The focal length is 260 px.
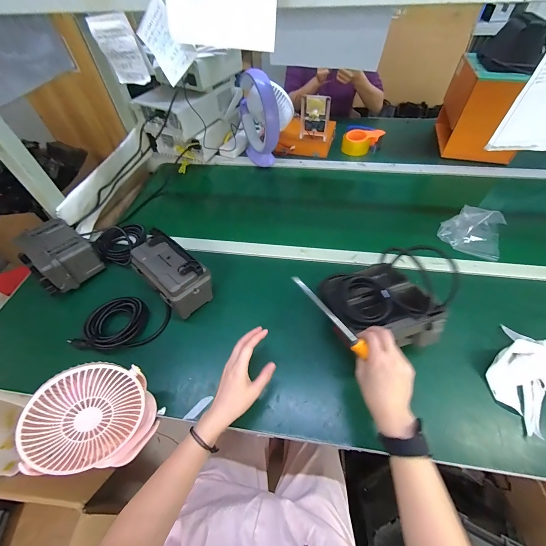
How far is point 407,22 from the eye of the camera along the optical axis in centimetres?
143.9

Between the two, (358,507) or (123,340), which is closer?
(123,340)

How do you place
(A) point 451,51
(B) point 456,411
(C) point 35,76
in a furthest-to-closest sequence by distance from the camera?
1. (A) point 451,51
2. (C) point 35,76
3. (B) point 456,411

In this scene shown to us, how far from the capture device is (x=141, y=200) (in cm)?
88.2

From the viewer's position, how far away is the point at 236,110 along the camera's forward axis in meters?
1.001

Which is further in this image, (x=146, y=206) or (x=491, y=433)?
(x=146, y=206)

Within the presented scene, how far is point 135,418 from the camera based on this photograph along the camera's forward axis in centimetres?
43.0

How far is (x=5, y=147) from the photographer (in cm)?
56.1

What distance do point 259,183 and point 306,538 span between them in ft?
3.370

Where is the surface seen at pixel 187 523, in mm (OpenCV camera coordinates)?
(-152, 445, 468)

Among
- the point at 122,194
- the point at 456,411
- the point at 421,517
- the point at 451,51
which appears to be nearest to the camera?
the point at 421,517

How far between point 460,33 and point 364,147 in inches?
42.79

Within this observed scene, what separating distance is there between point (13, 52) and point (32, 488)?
1.286 m

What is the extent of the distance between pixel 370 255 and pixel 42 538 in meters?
1.468

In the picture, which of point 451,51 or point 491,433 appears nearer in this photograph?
point 491,433

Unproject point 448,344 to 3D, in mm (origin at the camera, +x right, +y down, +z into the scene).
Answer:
(367, 150, 551)

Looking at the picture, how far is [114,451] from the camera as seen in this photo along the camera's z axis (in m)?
0.414

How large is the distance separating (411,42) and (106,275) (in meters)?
1.966

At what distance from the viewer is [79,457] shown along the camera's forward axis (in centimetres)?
38.1

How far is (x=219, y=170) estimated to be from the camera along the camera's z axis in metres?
1.023

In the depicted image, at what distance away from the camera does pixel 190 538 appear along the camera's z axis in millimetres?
450

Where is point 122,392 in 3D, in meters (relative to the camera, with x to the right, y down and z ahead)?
(-0.236, 0.187, 0.413)

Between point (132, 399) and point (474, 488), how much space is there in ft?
2.614
